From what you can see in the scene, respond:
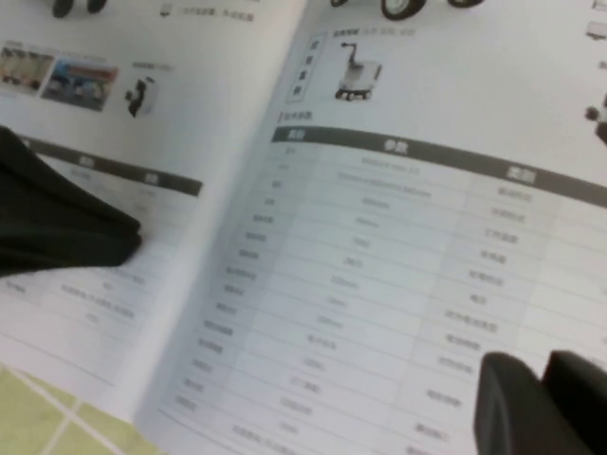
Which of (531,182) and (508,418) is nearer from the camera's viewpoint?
(508,418)

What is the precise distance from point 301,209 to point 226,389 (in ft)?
0.249

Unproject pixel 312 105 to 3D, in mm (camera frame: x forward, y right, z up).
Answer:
(248, 5, 58)

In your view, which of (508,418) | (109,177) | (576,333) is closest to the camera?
(508,418)

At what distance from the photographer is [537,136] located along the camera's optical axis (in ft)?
0.702

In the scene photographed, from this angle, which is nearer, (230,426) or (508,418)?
(508,418)

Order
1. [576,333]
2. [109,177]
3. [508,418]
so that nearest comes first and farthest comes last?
[508,418] < [576,333] < [109,177]

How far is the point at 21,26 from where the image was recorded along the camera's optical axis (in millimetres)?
312

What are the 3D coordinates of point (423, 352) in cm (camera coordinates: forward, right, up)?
(20.1, 4.3, -3.9)

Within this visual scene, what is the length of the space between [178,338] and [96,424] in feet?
0.173

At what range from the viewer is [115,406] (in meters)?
0.245

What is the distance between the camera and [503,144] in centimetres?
21.6

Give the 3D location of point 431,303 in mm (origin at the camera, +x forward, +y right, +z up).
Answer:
(205, 46, -23)

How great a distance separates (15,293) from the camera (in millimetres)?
276

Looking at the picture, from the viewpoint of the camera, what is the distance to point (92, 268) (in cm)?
26.4

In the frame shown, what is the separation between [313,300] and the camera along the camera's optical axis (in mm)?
217

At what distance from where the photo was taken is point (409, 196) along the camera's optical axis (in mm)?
218

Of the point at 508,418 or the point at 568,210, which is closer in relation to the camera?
the point at 508,418

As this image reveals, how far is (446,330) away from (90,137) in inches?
7.53

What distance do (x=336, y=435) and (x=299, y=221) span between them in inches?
3.24

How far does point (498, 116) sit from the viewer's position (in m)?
0.220

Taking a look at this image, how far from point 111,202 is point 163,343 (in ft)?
0.240
